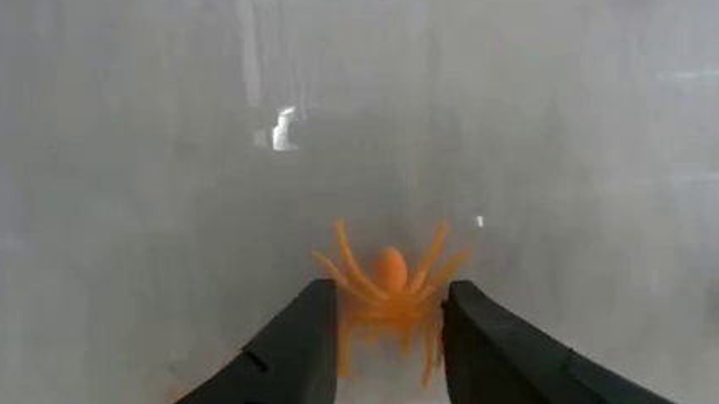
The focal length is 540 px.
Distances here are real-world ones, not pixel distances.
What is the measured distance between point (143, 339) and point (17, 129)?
48 mm

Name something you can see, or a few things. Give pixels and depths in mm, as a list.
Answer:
- orange spider [386,285]: 107 mm

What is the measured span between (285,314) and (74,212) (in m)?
0.05

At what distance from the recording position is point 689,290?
0.366ft

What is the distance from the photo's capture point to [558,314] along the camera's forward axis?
11.1cm

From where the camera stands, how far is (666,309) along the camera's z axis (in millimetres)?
111

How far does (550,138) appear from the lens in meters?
0.11

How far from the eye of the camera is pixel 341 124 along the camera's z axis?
4.23 inches

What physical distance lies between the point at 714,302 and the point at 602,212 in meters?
0.03

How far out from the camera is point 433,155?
0.11 meters

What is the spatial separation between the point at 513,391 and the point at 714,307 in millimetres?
65

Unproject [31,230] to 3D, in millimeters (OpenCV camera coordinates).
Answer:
(-65, 6, 106)

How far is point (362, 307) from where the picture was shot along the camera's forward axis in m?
0.11

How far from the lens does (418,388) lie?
11.0 cm

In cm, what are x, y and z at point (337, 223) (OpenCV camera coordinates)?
(-0.4, 0.4, 10.8)
